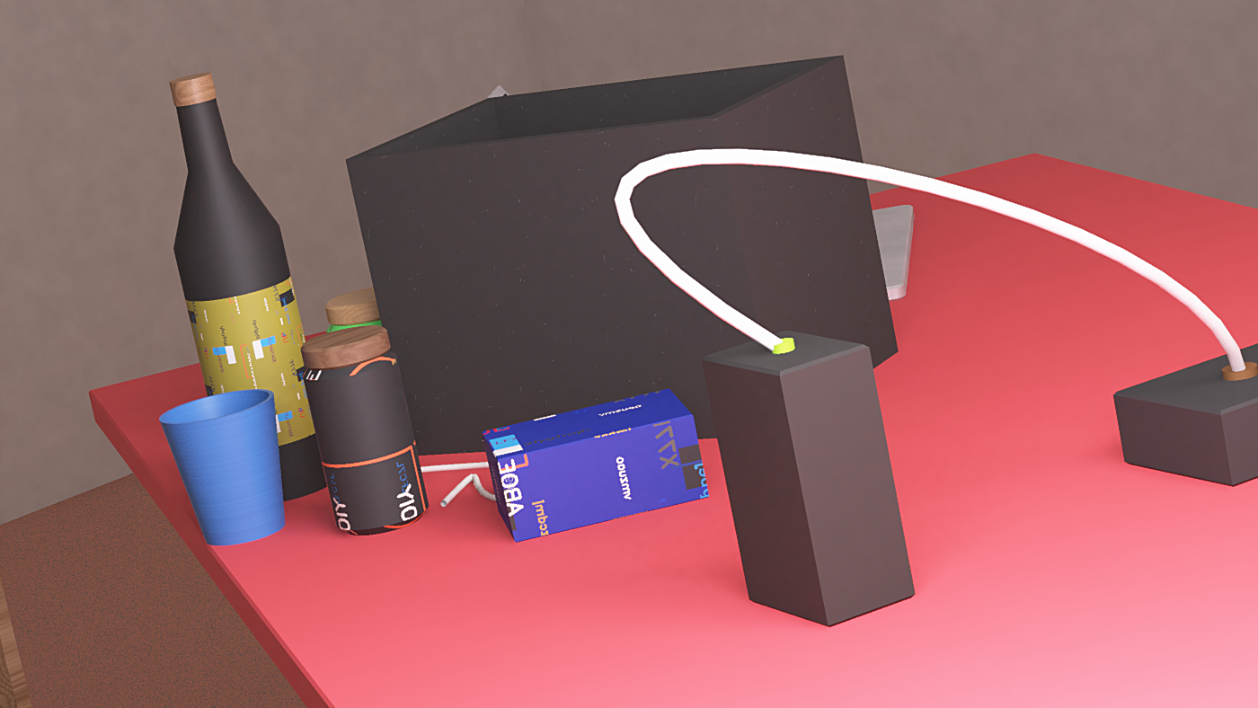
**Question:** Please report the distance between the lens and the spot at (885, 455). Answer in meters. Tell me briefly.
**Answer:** It's 1.87 meters away.

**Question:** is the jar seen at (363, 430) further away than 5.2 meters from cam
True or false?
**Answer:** False.

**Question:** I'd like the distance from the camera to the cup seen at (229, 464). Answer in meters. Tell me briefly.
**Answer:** Around 2.29 meters.

